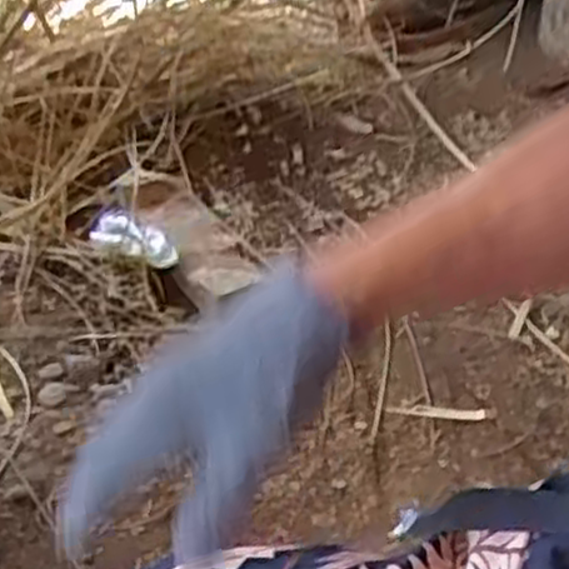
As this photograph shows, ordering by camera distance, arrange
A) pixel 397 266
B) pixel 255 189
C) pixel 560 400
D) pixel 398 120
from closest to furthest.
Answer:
pixel 397 266 → pixel 560 400 → pixel 255 189 → pixel 398 120

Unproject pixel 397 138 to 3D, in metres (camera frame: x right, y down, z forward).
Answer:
(0.182, -0.237, 1.547)

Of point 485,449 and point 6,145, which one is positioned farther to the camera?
point 6,145

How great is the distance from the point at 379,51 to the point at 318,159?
30.8 cm

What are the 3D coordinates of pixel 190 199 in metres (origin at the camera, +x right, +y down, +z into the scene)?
(-0.132, -0.120, 1.352)

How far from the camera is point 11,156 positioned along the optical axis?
4.475ft

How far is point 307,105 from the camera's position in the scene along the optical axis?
5.198ft

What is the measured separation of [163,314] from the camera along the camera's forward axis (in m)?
1.16

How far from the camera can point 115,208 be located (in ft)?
4.28

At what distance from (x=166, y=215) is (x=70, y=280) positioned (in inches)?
5.97

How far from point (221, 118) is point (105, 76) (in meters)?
0.21

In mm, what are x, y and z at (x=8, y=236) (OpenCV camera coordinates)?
(-361, -62, 1265)

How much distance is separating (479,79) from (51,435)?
1011 mm

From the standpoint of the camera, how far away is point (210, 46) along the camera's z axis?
159.5cm

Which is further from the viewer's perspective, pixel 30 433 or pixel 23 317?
pixel 23 317

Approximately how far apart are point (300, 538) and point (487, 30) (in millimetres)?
1081

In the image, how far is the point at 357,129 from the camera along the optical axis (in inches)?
61.68

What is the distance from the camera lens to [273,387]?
1.418 ft

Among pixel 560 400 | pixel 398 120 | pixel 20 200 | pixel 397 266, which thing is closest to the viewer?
pixel 397 266

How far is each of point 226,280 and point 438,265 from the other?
718 mm

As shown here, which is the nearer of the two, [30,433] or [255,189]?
[30,433]

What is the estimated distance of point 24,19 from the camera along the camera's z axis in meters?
1.43

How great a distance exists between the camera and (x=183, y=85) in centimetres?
154.0
